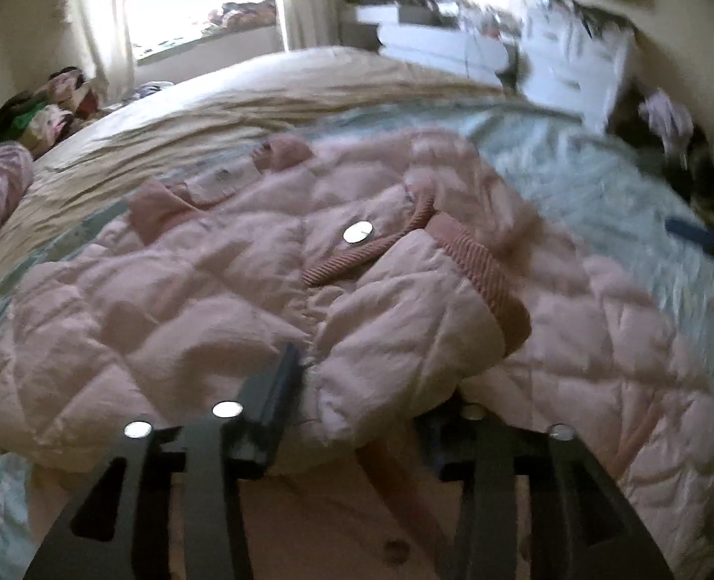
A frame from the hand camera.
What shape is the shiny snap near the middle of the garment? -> Round
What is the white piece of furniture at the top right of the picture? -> A set of drawers
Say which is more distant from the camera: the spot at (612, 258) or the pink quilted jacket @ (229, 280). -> spot at (612, 258)
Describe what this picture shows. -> A black two-jawed gripper is over a pink quilted jacket with a folded sleeve, laid on a bed in a cluttered bedroom.
